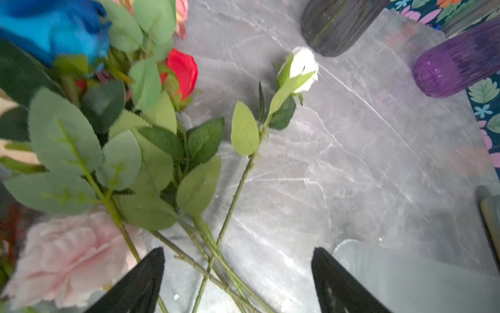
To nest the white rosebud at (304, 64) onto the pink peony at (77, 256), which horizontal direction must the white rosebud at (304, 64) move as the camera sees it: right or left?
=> Left.
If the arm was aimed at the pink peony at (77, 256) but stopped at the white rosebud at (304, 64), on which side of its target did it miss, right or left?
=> Right.
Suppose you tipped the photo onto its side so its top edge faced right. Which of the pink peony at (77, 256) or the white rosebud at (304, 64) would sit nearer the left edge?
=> The pink peony.
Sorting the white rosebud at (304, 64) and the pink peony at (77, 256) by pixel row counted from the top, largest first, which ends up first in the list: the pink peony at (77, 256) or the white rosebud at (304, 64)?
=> The pink peony.
